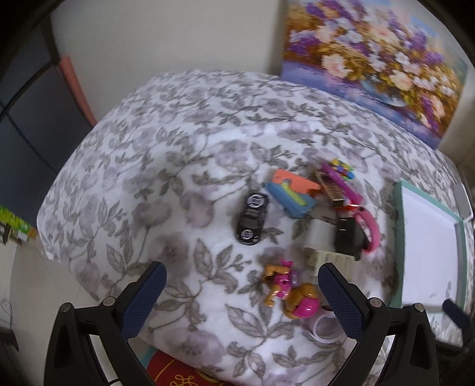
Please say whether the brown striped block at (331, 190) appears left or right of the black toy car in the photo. right
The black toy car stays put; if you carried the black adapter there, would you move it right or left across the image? left
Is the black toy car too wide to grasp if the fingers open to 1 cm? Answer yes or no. yes
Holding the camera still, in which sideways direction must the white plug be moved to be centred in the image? left
